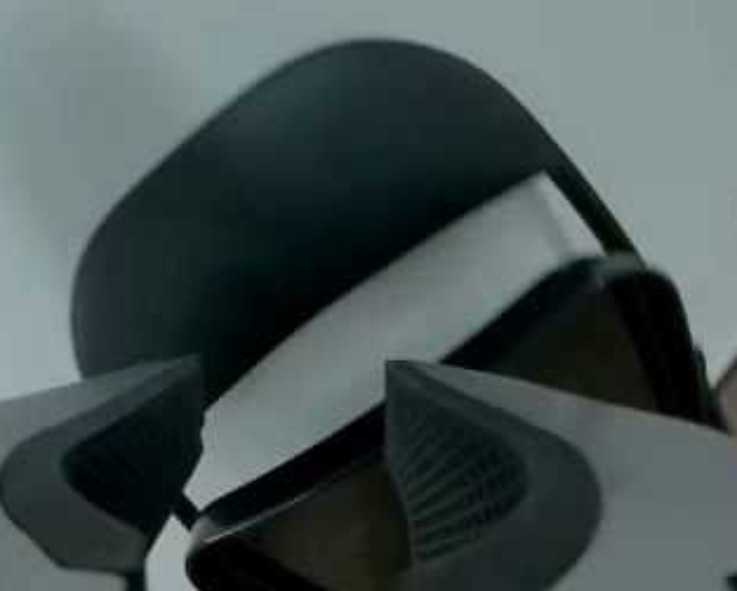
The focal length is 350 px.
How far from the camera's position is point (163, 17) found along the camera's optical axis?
0.642 ft

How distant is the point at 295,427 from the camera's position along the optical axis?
0.386 metres

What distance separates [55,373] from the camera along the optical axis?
0.295 meters

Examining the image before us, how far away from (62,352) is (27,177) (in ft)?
0.592

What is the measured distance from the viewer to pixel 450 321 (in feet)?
1.210

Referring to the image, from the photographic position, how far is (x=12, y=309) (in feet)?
0.856

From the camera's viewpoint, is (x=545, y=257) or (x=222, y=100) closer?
(x=222, y=100)

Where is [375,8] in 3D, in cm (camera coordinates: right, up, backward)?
(1.8, 23.0, -23.2)

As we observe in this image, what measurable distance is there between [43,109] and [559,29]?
0.498 meters

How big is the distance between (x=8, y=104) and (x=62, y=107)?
6.6cm

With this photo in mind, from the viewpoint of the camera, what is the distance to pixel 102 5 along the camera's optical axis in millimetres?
175

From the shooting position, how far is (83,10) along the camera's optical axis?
172 millimetres

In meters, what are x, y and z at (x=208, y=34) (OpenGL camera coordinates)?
(-0.123, 0.206, -0.211)

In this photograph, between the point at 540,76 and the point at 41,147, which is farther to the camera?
the point at 540,76

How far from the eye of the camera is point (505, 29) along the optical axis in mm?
262

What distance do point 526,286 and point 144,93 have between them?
404mm

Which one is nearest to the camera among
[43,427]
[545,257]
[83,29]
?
[43,427]
